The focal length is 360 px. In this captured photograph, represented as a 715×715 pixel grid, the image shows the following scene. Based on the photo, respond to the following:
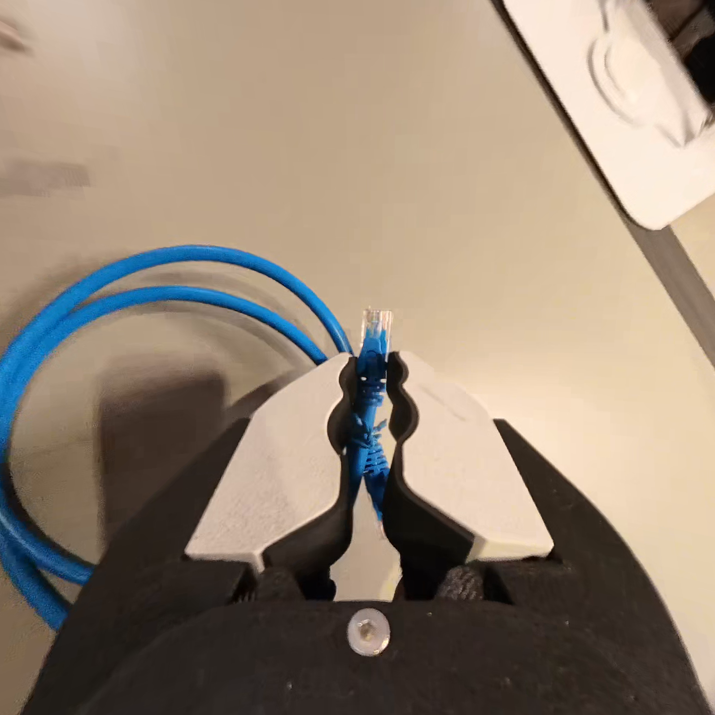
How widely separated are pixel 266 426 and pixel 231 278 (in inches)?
4.47

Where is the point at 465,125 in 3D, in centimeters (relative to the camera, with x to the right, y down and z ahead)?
(7.3, -15.4, 25.0)

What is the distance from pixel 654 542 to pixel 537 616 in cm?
24.3

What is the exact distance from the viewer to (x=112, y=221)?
176 mm

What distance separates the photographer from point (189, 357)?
0.170m

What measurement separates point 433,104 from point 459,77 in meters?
0.035

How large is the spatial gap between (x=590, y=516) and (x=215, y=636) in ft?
0.220

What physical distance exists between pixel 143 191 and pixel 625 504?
32.2 centimetres

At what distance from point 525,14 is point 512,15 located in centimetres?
1.5

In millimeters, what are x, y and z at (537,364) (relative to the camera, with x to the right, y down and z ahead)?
(114, 5, 221)

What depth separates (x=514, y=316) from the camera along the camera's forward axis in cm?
22.5

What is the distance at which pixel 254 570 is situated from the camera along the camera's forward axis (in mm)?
61

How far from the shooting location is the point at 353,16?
0.245 meters

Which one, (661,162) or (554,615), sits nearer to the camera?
(554,615)

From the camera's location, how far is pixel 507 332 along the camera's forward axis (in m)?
0.221

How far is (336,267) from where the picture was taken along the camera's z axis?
20.0 cm

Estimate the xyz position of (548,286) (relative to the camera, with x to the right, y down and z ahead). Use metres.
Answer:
(0.129, -0.046, 0.239)

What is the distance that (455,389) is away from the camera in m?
0.105

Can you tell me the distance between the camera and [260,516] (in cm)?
6.9
